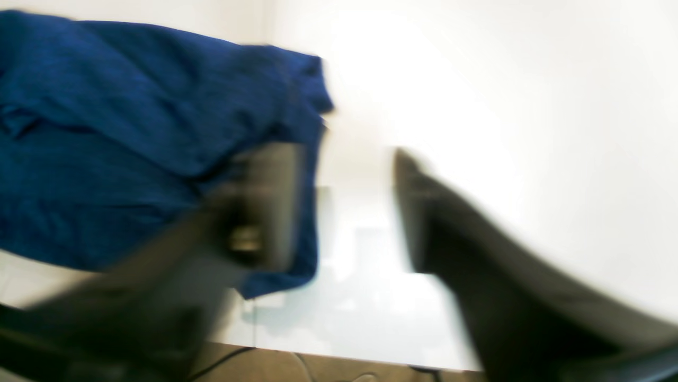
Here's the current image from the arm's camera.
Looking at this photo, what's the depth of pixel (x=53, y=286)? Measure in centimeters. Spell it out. twenty-two centimetres
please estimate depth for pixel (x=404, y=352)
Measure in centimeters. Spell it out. twenty-one centimetres
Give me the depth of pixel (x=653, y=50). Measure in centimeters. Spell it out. seventeen centimetres
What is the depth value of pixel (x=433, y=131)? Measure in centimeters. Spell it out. nineteen centimetres
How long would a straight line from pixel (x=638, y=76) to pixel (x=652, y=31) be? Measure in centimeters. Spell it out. three centimetres
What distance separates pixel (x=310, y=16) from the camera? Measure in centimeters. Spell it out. eighteen centimetres
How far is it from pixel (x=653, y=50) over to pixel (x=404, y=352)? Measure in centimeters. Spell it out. twenty-five centimetres
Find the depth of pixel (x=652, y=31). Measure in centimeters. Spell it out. seventeen centimetres
